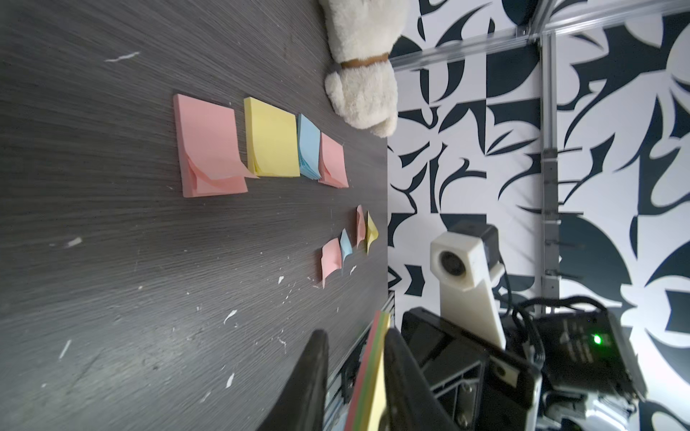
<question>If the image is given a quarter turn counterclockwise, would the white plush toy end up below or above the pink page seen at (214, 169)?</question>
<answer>above</answer>
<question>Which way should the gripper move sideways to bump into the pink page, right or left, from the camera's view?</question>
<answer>left</answer>
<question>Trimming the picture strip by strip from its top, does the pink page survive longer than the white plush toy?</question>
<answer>yes</answer>
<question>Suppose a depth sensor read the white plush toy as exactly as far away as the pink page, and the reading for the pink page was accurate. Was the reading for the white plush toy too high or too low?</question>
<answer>too low</answer>
